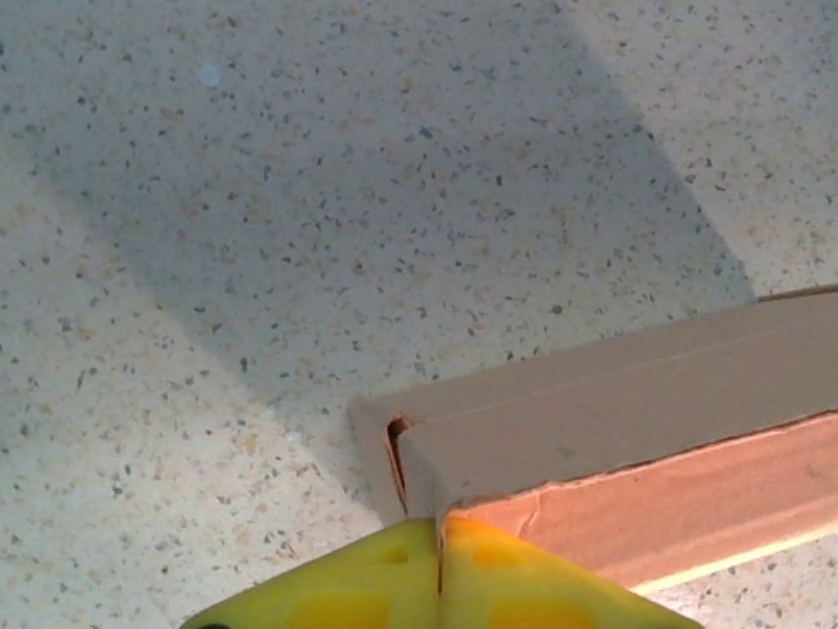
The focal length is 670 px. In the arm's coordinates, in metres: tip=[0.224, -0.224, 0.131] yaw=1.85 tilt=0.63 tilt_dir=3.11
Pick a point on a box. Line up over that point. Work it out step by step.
Box: pixel (669, 453)
Where the gripper would land: (363, 469)
Offset right in the picture ≈ 0.034 m
Offset up in the picture ≈ 0.014 m
Picture right, in the arm's axes = (cos(yaw), sin(yaw)) = (cos(1.85), sin(1.85)) = (-0.276, 0.961)
Picture up, in the arm's axes = (-sin(yaw), cos(yaw)) = (-0.961, -0.276)
Move = offset right × picture right + offset up × picture up = 0.034 × (-0.276, 0.961) + 0.014 × (-0.961, -0.276) = (-0.023, 0.029) m
Target = tip + move = (0.224, -0.224) + (-0.023, 0.029) = (0.201, -0.195) m
Length of the move = √((-0.023)² + 0.029²) = 0.037 m
Lined up already (within 0.02 m)? 0.037 ≥ 0.02, so no
